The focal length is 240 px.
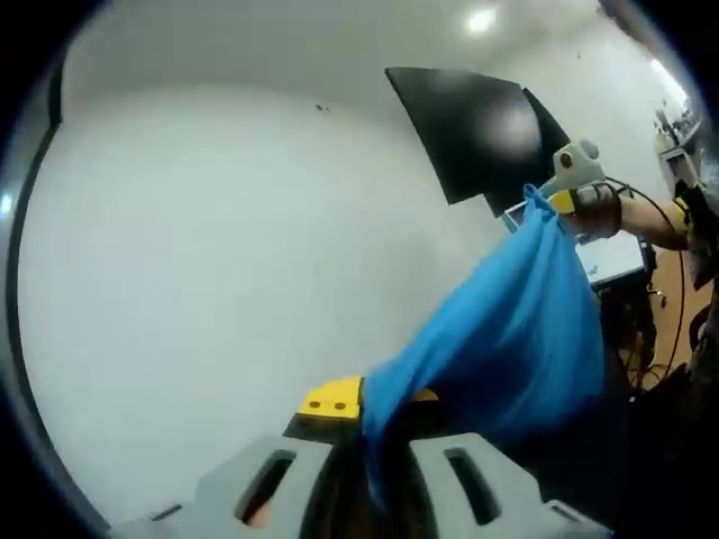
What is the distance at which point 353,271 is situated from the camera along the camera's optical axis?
2.921 ft

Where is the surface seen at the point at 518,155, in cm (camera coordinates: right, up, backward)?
(45.2, 33.4, -52.9)

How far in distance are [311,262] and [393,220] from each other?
56.6 centimetres

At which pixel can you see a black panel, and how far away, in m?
[472,135], 0.473 m

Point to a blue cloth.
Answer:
[506,337]

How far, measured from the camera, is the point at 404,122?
7.124 ft

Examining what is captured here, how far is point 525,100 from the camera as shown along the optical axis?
56.0 centimetres

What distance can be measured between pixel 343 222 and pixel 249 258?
43.1cm

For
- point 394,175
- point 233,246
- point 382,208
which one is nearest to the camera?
point 233,246

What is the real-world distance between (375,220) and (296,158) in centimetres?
47.2

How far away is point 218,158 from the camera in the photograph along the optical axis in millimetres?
705

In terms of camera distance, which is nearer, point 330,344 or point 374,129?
point 330,344

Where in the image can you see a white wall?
(224,281)

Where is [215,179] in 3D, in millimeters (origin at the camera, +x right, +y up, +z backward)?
(-522, 317, -670)

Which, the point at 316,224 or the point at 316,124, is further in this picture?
the point at 316,124

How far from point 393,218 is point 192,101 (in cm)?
123.2

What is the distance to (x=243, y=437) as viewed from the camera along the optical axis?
1.399 feet

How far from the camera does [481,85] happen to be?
0.489m

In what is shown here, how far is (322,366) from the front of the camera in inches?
25.91

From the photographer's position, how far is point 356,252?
37.08 inches
